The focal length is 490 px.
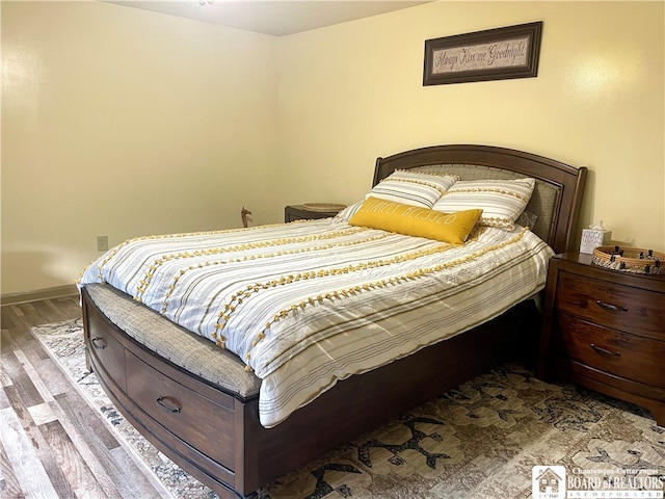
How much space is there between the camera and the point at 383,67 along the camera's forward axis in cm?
380

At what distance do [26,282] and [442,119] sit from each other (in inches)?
129

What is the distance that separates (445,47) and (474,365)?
2180 mm

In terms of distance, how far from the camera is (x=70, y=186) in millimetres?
3699

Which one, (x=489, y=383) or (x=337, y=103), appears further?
(x=337, y=103)

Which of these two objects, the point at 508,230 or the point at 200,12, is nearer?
the point at 508,230

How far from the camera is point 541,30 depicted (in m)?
2.89

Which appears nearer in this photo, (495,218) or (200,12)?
(495,218)

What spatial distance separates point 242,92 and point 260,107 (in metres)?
0.23

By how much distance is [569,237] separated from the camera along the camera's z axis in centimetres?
283

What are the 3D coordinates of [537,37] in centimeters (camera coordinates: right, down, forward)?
(122, -126, 290)

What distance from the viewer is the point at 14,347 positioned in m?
2.87

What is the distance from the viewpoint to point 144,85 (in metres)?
3.94

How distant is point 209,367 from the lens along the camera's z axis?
163 centimetres

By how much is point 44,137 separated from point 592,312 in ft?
12.2

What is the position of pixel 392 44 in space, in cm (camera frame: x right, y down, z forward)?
(45, -156, 371)

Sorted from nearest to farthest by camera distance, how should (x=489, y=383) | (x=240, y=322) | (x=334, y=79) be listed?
(x=240, y=322)
(x=489, y=383)
(x=334, y=79)

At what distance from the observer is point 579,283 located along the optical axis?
7.95ft

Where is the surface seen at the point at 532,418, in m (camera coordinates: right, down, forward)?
(0.92, 0.77, 2.23)

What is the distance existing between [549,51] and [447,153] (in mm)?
863

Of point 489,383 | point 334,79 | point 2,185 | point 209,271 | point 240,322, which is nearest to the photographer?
point 240,322

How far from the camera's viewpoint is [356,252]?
2.48 meters

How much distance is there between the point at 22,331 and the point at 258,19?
2.92 m
